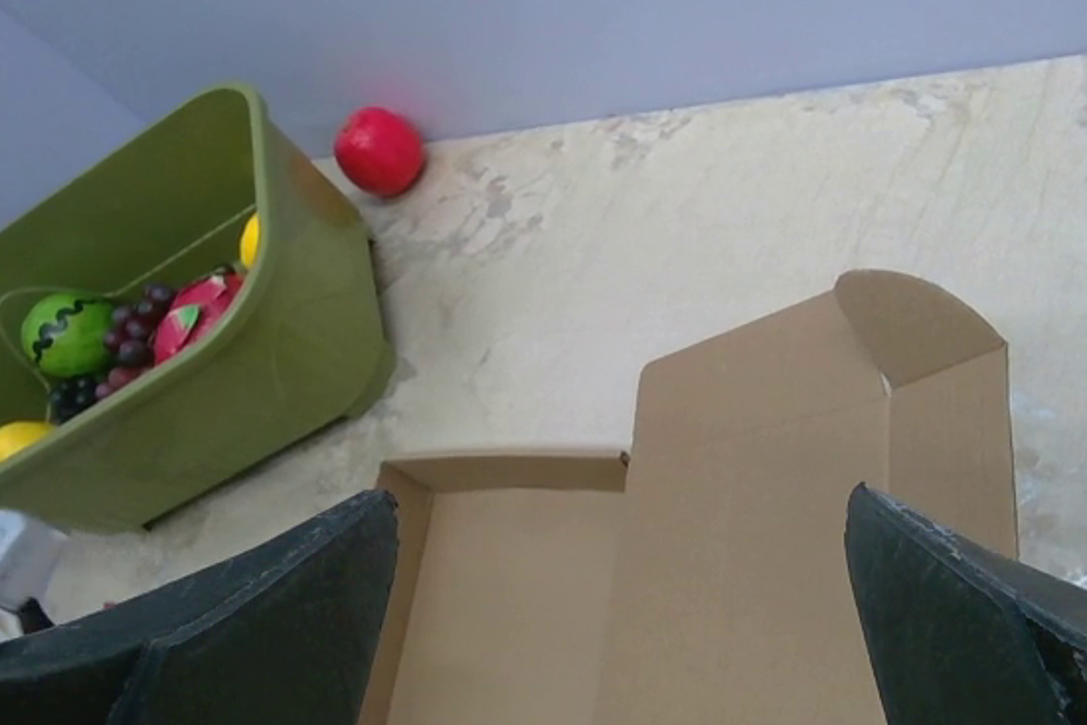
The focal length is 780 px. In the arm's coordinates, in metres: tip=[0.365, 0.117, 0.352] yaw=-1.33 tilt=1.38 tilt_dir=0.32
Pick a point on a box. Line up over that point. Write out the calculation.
Box: at (651, 704)
Where the gripper would land: (820, 669)
Error right in the picture ~ -0.092 m
Error up in the picture ~ -0.003 m
Picture right, in the arm's axes = (cos(yaw), sin(yaw)) = (cos(-1.33), sin(-1.33)) = (0.238, -0.971)
Picture up, in the arm's axes = (-sin(yaw), cos(yaw)) = (0.971, 0.238)
Move = error right * picture right + error up * picture up = -0.092 * (0.238, -0.971) + (-0.003) * (0.971, 0.238) = (-0.025, 0.089) m
New position = tip + move = (0.365, 0.117) + (-0.025, 0.089) = (0.340, 0.206) m
Length of the move = sqrt((-0.025)**2 + 0.089**2) = 0.092 m
Lined up before the move (within 0.02 m)? 0.092 >= 0.02, so no
